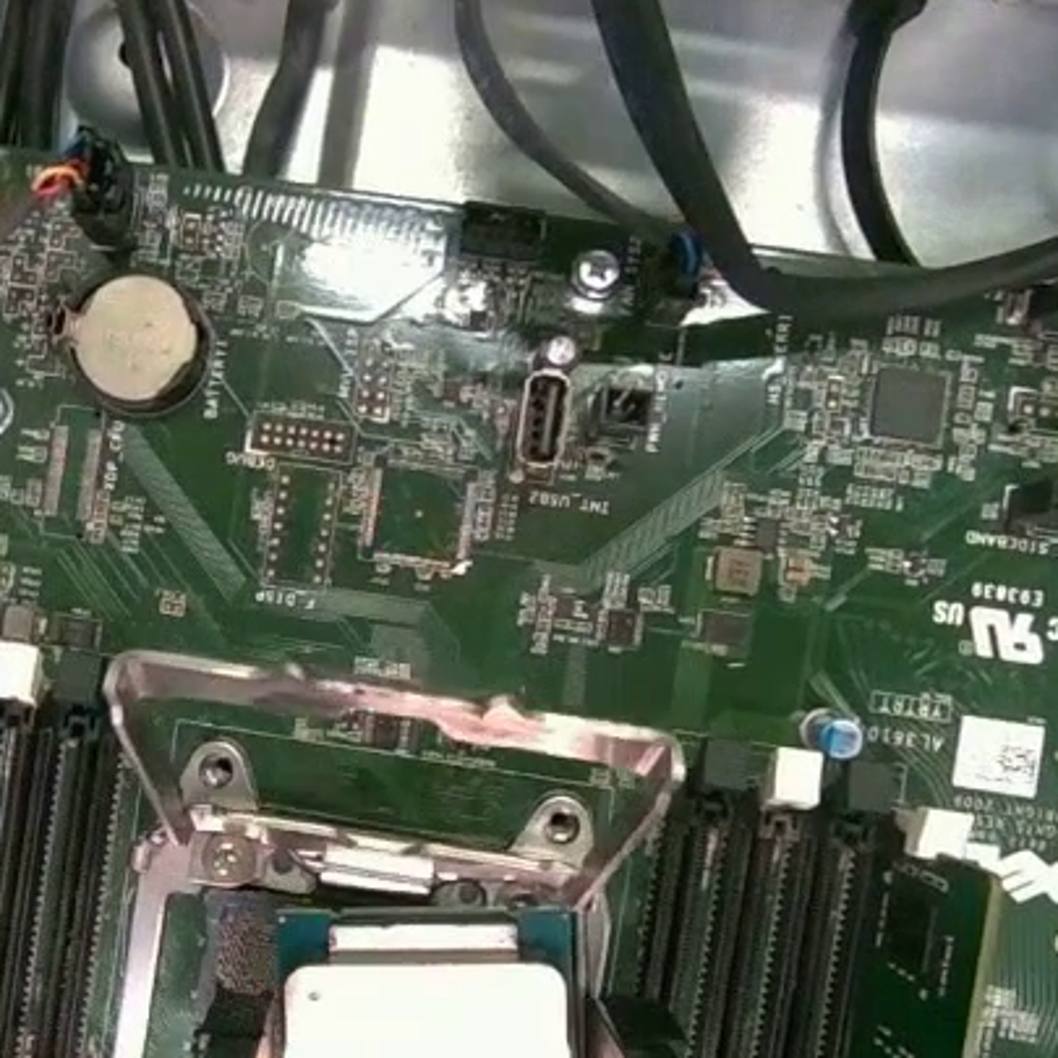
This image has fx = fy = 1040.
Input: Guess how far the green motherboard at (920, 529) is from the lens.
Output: The green motherboard at (920, 529) sits about 16.5 centimeters away.
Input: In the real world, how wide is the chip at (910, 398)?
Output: Best guess: 1.2 centimeters.
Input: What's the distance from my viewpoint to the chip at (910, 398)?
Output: 16.5 centimeters from the camera.
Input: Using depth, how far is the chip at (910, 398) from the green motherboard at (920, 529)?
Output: Looks like 2.1 centimeters.
